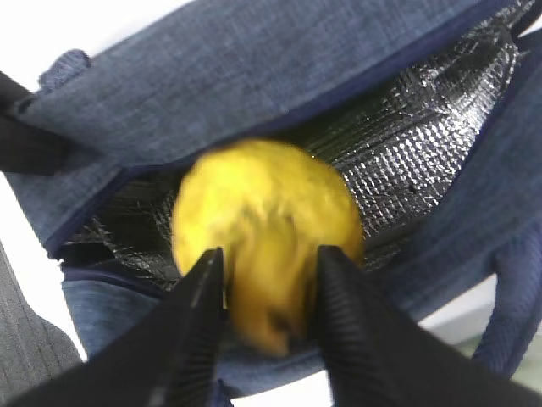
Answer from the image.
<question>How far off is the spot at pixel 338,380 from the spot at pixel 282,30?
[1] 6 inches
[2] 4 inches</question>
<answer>[2]</answer>
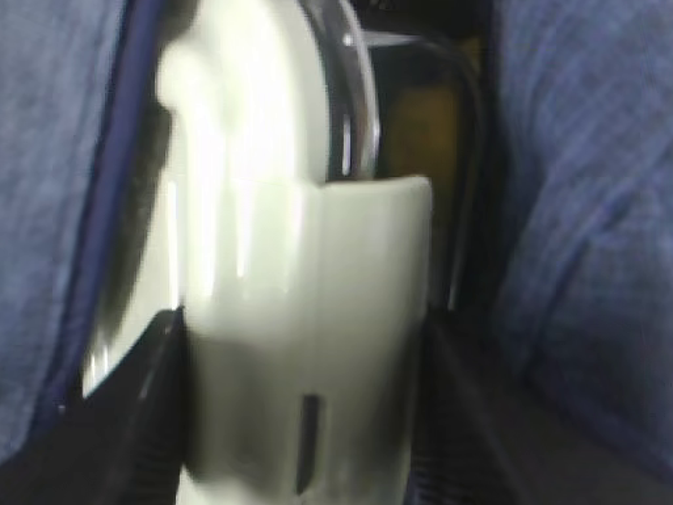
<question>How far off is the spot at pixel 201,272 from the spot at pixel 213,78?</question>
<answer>1 inch</answer>
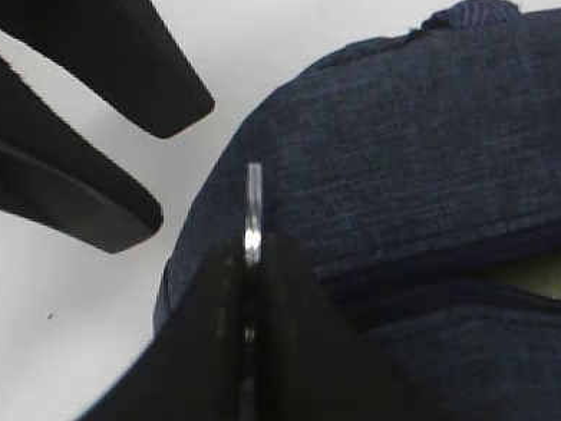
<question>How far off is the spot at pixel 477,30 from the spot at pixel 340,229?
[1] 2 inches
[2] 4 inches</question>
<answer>[1]</answer>
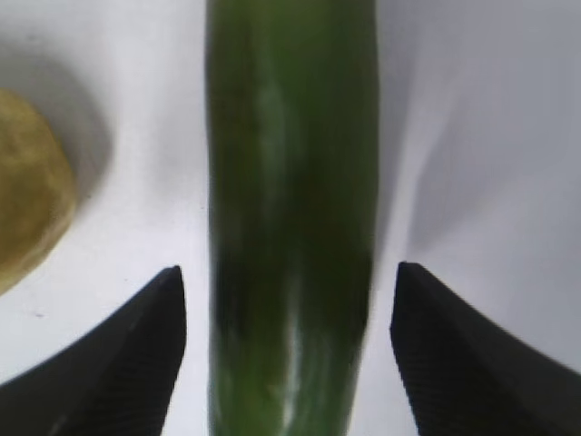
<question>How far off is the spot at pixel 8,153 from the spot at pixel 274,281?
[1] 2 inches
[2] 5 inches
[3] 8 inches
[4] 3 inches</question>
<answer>[4]</answer>
